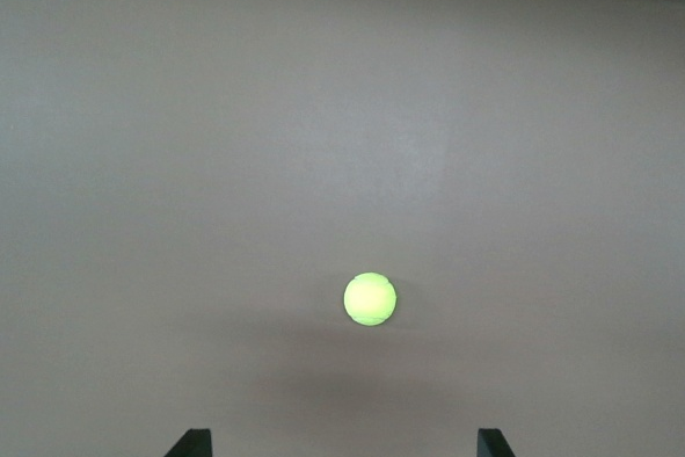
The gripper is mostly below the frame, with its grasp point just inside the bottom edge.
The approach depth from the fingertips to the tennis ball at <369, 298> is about 38.5 cm.
